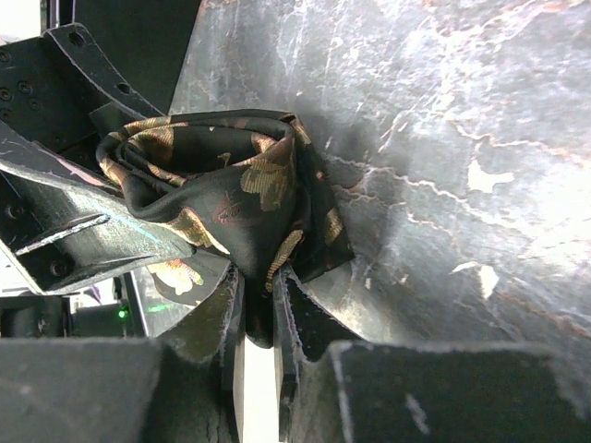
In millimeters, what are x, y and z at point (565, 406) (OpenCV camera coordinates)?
(21, 15, 33)

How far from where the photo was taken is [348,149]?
0.14 metres

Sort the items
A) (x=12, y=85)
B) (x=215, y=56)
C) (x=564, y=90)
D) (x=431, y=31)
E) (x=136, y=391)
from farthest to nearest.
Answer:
1. (x=215, y=56)
2. (x=12, y=85)
3. (x=431, y=31)
4. (x=564, y=90)
5. (x=136, y=391)

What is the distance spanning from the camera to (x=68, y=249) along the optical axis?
0.17 metres

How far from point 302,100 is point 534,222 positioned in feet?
0.34

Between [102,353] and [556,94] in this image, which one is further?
[556,94]

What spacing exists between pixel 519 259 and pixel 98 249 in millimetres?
146

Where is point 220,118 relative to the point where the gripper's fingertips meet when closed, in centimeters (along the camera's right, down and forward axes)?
(-1.6, -5.6, 0.1)

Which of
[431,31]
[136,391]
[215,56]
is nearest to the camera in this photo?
[136,391]

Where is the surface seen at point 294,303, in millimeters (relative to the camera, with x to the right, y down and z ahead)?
(-1, 21, 101)

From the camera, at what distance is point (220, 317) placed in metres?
0.09

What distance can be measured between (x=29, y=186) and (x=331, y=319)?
0.449 ft

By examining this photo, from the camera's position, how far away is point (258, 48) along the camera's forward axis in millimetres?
195

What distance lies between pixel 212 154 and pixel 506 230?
99 mm

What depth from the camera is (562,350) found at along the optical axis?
0.09m

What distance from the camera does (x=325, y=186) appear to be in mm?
145

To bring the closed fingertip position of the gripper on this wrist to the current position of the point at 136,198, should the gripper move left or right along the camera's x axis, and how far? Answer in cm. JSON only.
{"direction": "left", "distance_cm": 3.8}

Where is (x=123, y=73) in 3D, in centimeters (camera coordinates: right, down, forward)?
(-12.6, -10.9, 28.3)

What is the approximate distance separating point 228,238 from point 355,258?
0.151 ft

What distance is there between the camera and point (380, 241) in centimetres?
13.1

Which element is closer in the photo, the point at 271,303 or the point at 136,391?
the point at 136,391

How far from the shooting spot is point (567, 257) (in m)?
0.09

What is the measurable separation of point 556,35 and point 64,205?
161mm

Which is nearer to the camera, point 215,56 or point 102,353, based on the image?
point 102,353

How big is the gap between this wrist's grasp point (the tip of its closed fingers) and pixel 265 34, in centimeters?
11.3

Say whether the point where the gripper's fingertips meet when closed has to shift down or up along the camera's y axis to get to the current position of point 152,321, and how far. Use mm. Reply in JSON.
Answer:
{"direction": "down", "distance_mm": 89}

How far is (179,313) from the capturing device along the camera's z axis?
326 mm
